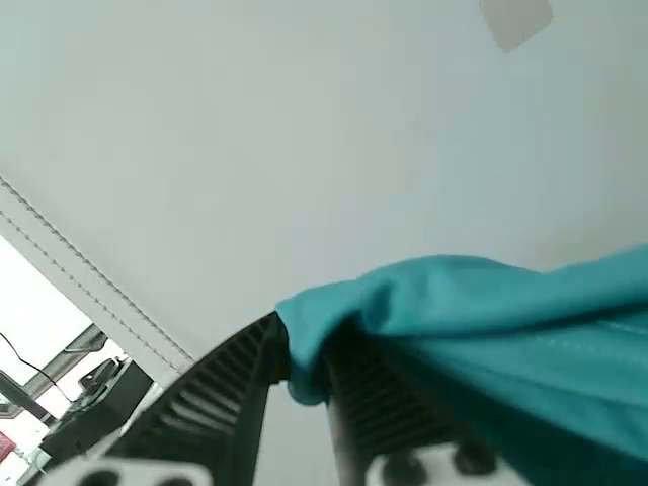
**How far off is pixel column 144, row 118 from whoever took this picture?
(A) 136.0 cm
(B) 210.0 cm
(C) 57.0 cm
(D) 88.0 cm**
(C) 57.0 cm

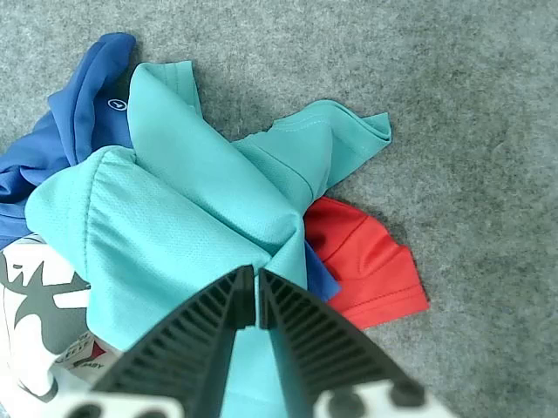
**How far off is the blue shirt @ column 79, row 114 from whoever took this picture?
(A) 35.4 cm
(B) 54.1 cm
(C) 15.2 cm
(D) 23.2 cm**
(D) 23.2 cm

